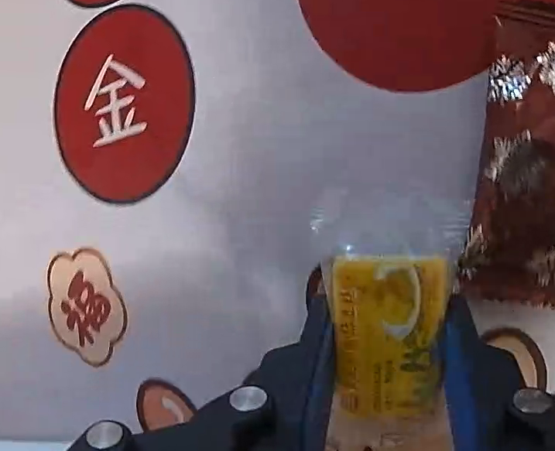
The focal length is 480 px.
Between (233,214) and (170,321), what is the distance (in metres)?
0.040

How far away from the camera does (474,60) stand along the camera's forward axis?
11.7 centimetres

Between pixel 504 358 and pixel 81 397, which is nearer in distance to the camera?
pixel 504 358

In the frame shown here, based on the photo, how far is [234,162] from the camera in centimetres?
13.5

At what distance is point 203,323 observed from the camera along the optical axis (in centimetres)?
14.1

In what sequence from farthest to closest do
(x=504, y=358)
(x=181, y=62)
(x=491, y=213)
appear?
(x=181, y=62), (x=491, y=213), (x=504, y=358)

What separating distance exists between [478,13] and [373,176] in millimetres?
56

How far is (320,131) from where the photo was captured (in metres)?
0.128

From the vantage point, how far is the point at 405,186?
0.124 meters

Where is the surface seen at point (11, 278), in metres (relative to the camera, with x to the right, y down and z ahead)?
(-0.102, 0.021, 0.159)

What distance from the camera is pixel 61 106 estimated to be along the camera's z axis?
0.487ft

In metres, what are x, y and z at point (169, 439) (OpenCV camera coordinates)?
(-0.022, 0.039, 0.081)

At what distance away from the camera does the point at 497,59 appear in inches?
4.25

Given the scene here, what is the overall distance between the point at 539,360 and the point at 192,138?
12.0 centimetres

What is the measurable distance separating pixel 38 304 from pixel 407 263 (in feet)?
0.427

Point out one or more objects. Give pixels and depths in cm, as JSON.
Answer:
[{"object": "small yellow snack packet", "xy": [385, 333], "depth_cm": 10.7}, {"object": "brown foil packet", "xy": [547, 170], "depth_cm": 10.0}]

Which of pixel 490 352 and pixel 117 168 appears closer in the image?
pixel 490 352

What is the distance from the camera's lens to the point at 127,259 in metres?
0.146
